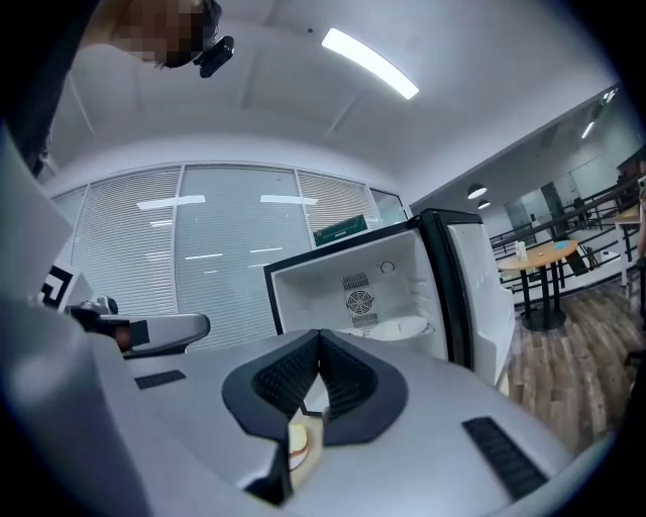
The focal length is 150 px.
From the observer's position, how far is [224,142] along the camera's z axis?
122.4cm

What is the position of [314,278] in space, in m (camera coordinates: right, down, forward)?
(-0.029, 0.075, 0.551)

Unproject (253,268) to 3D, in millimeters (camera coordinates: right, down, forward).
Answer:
(-519, 78, 1094)

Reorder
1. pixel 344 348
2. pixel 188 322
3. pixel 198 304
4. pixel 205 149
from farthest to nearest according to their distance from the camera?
pixel 205 149, pixel 198 304, pixel 188 322, pixel 344 348

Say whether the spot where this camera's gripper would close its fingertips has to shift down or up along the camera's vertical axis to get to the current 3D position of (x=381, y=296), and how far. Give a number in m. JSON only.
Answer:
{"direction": "down", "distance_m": 0.080}

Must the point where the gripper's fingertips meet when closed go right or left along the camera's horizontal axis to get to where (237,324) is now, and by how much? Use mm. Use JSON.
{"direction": "left", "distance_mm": 583}

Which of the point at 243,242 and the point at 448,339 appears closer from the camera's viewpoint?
the point at 448,339

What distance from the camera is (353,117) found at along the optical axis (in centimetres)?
179.5

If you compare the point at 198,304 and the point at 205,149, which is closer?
the point at 198,304

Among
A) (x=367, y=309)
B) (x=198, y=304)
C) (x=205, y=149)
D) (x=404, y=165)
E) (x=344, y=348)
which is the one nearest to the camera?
(x=344, y=348)

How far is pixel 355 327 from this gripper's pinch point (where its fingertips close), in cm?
46.7

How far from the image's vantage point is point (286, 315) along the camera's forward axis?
39.5cm

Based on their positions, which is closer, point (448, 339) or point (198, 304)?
point (448, 339)

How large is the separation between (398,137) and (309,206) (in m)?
2.368

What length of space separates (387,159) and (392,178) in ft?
1.625

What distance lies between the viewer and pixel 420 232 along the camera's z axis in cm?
29.0

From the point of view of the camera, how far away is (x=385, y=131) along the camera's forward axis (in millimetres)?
2070

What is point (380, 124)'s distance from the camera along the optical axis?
1.930m

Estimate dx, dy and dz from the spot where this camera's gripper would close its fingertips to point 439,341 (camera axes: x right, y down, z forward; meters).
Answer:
(0.270, 0.136, 0.160)

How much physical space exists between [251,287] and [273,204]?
0.758 meters

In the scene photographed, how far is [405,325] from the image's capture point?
0.350 meters

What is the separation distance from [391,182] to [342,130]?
3.988 feet

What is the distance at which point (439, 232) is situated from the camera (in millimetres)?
243

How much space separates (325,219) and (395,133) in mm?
2272

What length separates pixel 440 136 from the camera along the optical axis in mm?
1639

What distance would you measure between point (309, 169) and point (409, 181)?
190.0 centimetres

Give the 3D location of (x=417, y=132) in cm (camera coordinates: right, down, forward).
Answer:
(162.9, -214.7, 191.9)
